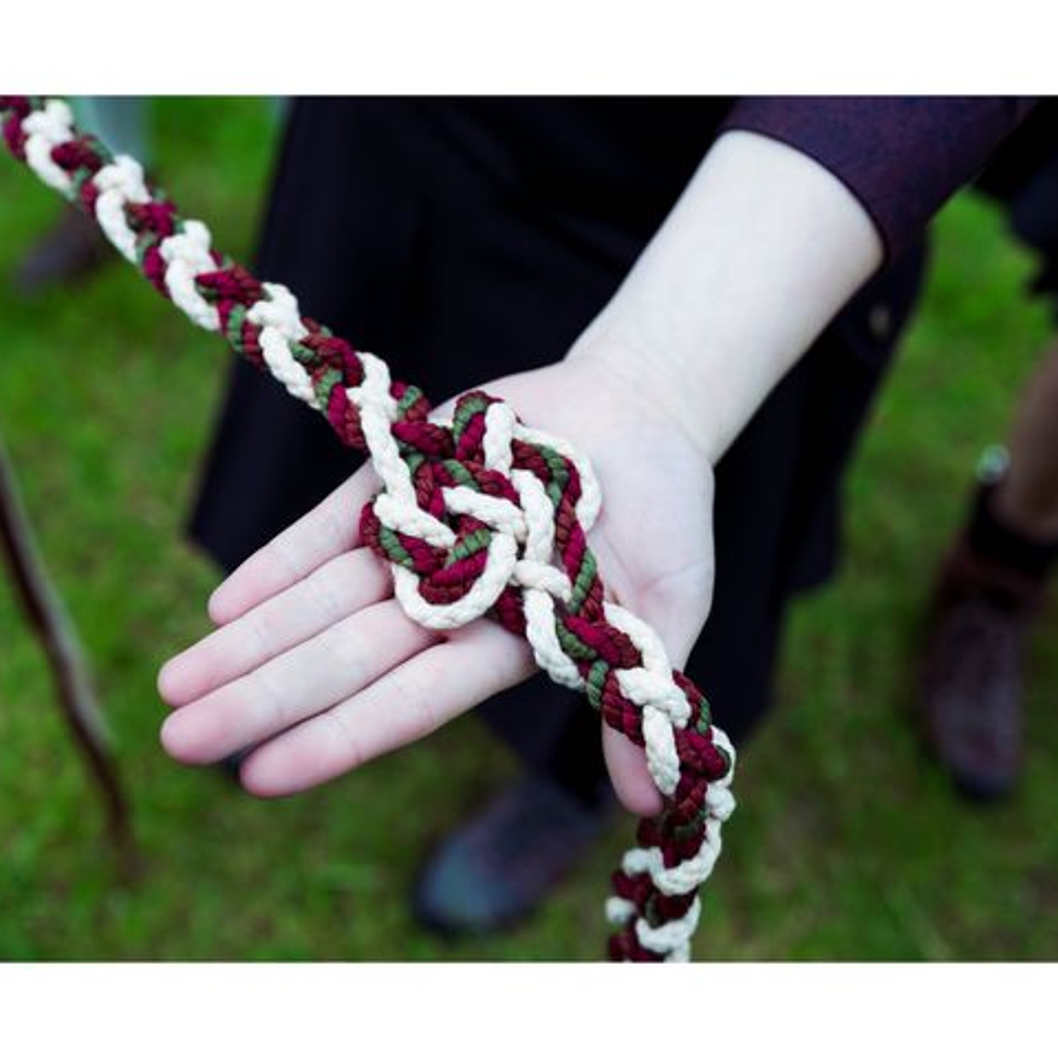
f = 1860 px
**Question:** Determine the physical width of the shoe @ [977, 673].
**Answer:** about 0.10 meters

